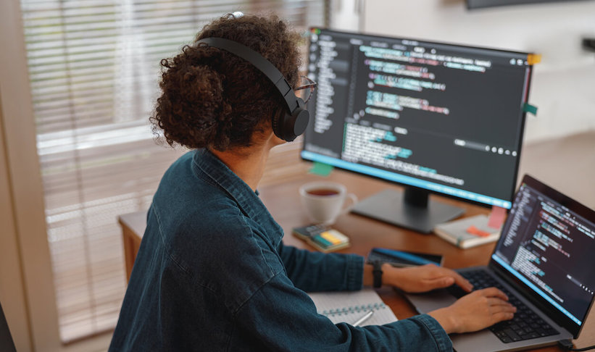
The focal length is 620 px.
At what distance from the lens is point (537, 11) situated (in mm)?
2766

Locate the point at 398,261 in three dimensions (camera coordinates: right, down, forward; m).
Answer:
(0.23, 0.19, 1.40)

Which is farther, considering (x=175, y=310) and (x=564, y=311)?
(x=564, y=311)

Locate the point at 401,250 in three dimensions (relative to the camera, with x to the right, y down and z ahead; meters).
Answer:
(0.25, 0.18, 1.46)

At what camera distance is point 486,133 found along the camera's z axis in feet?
4.70

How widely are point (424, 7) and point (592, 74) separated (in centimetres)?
139

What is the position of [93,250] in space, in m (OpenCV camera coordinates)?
(-0.67, 0.25, 2.04)

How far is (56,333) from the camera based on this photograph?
2.00m

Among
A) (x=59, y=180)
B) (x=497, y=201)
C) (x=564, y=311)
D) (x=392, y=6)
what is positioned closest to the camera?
(x=564, y=311)

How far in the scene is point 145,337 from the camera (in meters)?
1.00

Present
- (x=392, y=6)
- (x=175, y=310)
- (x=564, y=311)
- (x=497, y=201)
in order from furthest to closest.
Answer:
(x=392, y=6), (x=497, y=201), (x=564, y=311), (x=175, y=310)

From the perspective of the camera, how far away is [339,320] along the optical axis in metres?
1.19

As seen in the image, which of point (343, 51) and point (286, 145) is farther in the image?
point (286, 145)

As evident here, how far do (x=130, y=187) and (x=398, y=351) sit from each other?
1.28 m

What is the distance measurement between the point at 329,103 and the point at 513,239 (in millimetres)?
608

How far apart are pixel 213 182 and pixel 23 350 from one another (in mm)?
1301

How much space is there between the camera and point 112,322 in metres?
2.15

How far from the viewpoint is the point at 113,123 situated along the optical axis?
1966 millimetres

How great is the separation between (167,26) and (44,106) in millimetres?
454

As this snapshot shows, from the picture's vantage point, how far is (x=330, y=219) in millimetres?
1593

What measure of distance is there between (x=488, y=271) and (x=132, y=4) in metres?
1.29

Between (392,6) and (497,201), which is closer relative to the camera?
(497,201)

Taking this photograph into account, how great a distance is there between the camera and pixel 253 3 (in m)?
2.09
